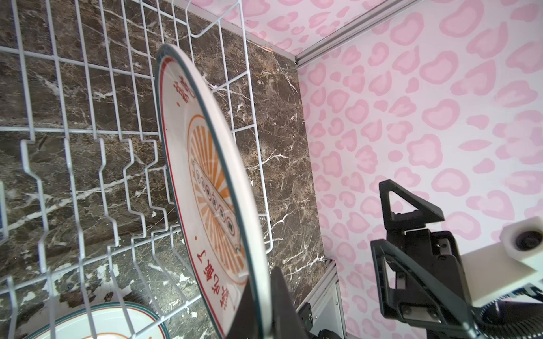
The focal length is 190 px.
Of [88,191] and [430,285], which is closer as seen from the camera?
[430,285]

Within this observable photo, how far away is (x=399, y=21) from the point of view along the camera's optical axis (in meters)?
0.52

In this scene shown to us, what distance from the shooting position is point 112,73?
0.28 meters

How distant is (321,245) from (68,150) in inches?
27.15

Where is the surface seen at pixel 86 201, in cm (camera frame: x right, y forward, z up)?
(-23.1, 24.6, -3.9)

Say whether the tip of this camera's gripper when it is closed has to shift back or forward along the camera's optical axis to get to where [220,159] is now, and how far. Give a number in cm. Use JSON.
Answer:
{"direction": "back", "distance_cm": 3.1}

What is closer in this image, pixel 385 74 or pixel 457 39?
pixel 457 39

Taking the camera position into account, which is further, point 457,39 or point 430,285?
point 457,39

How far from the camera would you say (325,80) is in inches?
26.84

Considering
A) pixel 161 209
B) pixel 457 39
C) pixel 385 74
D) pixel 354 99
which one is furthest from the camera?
pixel 354 99

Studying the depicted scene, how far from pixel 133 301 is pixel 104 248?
0.279 feet

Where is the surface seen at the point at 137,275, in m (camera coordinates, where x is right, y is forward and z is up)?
(-0.187, 0.278, -0.146)

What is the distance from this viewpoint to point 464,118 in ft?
1.55

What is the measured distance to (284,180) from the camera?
0.56 m

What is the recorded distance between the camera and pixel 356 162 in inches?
25.72

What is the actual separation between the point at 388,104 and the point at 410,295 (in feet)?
1.77

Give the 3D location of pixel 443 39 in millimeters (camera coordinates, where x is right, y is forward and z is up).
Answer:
(444, 473, 303)

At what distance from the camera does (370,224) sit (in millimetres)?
651

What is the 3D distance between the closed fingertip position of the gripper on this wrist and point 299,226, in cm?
51.9

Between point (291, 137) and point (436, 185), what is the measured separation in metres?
0.42

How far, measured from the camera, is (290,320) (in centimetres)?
6.3

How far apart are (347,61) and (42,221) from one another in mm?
770

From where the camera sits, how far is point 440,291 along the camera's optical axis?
161mm

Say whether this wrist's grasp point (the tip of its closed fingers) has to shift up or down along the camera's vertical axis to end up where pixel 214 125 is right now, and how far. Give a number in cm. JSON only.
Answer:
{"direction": "up", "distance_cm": 6.4}

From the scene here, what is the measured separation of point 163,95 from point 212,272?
0.464 feet

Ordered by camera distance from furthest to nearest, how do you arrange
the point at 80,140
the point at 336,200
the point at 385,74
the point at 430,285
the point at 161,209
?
1. the point at 336,200
2. the point at 385,74
3. the point at 161,209
4. the point at 80,140
5. the point at 430,285

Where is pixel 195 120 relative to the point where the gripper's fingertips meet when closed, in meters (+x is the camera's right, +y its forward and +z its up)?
(-0.048, 0.035, 0.081)
